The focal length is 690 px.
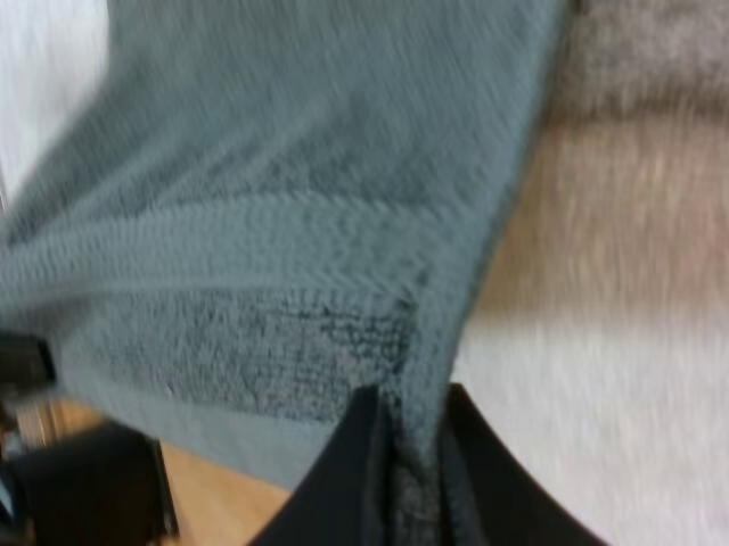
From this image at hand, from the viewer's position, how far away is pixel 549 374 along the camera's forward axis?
21.8cm

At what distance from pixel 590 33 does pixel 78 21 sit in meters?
0.304

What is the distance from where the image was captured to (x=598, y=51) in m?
0.180

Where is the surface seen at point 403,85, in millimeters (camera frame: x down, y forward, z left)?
(-65, 230, -10)

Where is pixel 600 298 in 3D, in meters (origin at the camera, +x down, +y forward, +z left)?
(0.004, 0.197, -0.065)

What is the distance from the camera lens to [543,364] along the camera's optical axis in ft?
0.716

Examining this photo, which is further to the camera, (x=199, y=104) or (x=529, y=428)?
(x=199, y=104)

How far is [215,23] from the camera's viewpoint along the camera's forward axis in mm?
296

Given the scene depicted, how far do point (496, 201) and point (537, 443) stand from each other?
0.081 m

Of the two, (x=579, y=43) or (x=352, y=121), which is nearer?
(x=579, y=43)

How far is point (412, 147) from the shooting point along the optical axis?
0.746 ft

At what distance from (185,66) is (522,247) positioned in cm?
18.8

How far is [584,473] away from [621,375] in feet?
0.125

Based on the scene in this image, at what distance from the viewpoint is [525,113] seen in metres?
0.201

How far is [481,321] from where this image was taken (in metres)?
0.232

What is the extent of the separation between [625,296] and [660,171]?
0.117 feet

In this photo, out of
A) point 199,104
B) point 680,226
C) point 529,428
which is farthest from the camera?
point 199,104

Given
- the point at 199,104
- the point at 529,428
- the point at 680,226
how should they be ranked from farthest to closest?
the point at 199,104
the point at 529,428
the point at 680,226

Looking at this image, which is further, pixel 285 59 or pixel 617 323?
pixel 285 59

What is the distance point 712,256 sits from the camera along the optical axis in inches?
6.81

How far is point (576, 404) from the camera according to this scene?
21.3 cm

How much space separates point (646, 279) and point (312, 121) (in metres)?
0.134

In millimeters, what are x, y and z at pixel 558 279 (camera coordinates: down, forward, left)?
(-1, 206, -55)
